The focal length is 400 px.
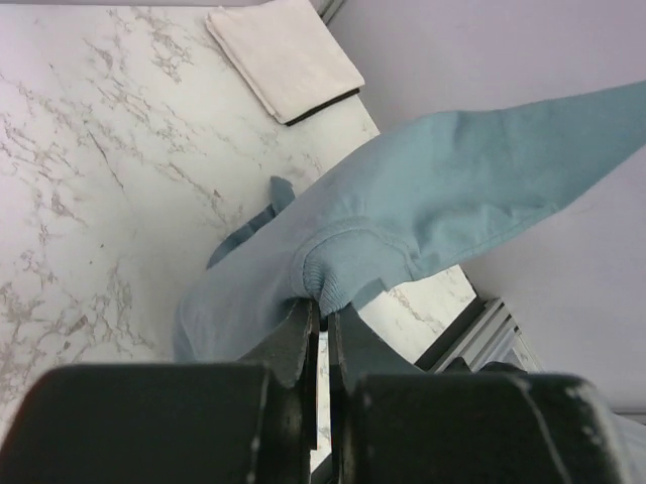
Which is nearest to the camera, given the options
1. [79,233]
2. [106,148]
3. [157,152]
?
[79,233]

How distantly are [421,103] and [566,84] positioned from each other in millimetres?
263

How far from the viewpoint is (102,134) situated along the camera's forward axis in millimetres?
498

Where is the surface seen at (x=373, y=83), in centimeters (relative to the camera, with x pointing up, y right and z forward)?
(35.1, 9.9, 86.0)

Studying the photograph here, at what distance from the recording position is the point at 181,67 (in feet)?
1.966

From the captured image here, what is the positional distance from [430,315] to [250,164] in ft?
1.340

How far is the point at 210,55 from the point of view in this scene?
63.9cm

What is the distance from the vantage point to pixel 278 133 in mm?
662

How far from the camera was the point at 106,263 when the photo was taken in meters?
0.449

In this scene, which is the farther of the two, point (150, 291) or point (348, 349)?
point (150, 291)

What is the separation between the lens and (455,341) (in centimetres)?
74.2

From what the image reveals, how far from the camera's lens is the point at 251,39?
2.171ft

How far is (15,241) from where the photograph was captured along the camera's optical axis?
16.07 inches

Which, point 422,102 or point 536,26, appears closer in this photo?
point 536,26

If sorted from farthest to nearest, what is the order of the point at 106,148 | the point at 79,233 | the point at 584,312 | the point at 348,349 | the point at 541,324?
the point at 541,324 → the point at 584,312 → the point at 106,148 → the point at 79,233 → the point at 348,349

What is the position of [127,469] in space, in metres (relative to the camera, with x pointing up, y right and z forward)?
(-0.017, -0.015, 0.029)

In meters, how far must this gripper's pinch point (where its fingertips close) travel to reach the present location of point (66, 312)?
0.383

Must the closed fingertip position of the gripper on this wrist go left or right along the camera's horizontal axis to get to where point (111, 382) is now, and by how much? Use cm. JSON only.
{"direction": "left", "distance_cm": 1.7}

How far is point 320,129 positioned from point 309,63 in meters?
0.124

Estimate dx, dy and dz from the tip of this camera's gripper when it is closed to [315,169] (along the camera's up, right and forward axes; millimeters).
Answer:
(146, -21, 531)

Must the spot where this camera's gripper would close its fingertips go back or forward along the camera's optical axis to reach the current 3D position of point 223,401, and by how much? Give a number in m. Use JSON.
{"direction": "back", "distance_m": 0.118}

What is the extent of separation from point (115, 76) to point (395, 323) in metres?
0.557

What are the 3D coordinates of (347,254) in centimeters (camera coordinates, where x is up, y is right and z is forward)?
(-0.4, 0.7, 14.1)

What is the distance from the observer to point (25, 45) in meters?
0.482

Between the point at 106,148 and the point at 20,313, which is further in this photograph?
the point at 106,148

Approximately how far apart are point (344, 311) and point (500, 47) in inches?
28.56

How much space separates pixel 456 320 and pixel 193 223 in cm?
51.8
